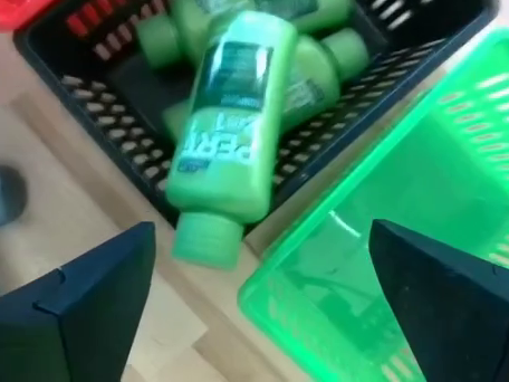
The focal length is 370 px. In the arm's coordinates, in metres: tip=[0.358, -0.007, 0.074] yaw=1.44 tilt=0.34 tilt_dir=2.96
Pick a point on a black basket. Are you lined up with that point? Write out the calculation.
Black basket: at (419, 17)
Spot straight below the gripper: (253, 211)
Error right in the image: about 0.075 m
Error up in the image: about 0.093 m
Image right, in the arm's axes = (cos(yaw), sin(yaw)) = (cos(1.44), sin(1.44)) = (0.130, 0.991)
Image up, in the arm's axes = (-sin(yaw), cos(yaw)) = (-0.991, 0.130)
Move = error right * image right + error up * image up = 0.075 * (0.130, 0.991) + 0.093 * (-0.991, 0.130) = (-0.082, 0.086) m
New position = tip + move = (0.358, -0.007) + (-0.082, 0.086) = (0.276, 0.079) m
Distance to move = sqrt((-0.082)^2 + 0.086^2) = 0.119 m
Lined up (within 0.02 m)? 0.119 >= 0.02, so no
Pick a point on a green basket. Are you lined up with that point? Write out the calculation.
Green basket: at (478, 175)
Spot straight below the gripper: (253, 211)
Error right in the image: about 0.125 m
Error up in the image: about 0.019 m
Image right, in the arm's axes = (cos(yaw), sin(yaw)) = (cos(1.44), sin(1.44)) = (0.130, 0.991)
Image up, in the arm's axes = (-sin(yaw), cos(yaw)) = (-0.991, 0.130)
Move = error right * image right + error up * image up = 0.125 * (0.130, 0.991) + 0.019 * (-0.991, 0.130) = (-0.003, 0.126) m
New position = tip + move = (0.358, -0.007) + (-0.003, 0.126) = (0.355, 0.119) m
Distance to move = sqrt((-0.003)^2 + 0.126^2) = 0.126 m
Lined up (within 0.02 m)? 0.126 >= 0.02, so no
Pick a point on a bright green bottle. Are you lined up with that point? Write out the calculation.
Bright green bottle: at (332, 59)
Spot straight below the gripper: (253, 211)
Error right in the image: about 0.034 m
Error up in the image: about 0.072 m
Image right, in the arm's axes = (cos(yaw), sin(yaw)) = (cos(1.44), sin(1.44)) = (0.130, 0.991)
Image up, in the arm's axes = (-sin(yaw), cos(yaw)) = (-0.991, 0.130)
Move = error right * image right + error up * image up = 0.034 * (0.130, 0.991) + 0.072 * (-0.991, 0.130) = (-0.067, 0.043) m
New position = tip + move = (0.358, -0.007) + (-0.067, 0.043) = (0.291, 0.036) m
Distance to move = sqrt((-0.067)^2 + 0.043^2) = 0.080 m
Lined up (within 0.02 m)? 0.080 >= 0.02, so no
